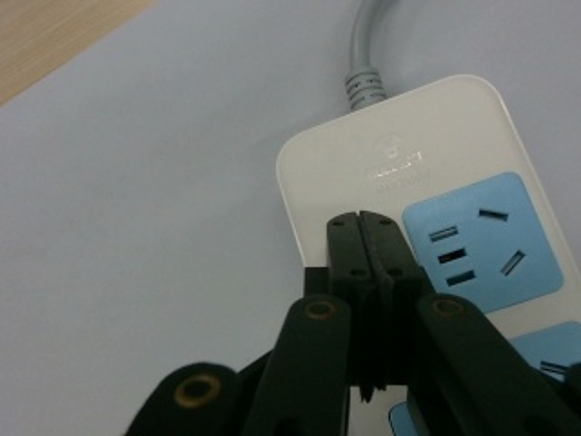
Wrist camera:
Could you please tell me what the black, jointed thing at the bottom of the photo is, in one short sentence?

It appears to be the robot's or hand-held device's own gripper.

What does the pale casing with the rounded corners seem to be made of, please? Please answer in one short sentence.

It seems to be made of hard plastic.

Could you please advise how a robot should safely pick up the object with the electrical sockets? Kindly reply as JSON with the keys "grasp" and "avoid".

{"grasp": "Hold the casing firmly by its opposite side edges and lift gently, letting the cable follow without strain.", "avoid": "Do not poke the gripper tips into the socket slots or lift it by the cable."}

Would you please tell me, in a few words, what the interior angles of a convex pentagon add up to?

540 degrees

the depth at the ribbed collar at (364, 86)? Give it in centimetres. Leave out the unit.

12.7

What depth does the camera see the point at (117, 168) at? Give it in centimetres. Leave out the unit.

17.0

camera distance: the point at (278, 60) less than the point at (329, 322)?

nope

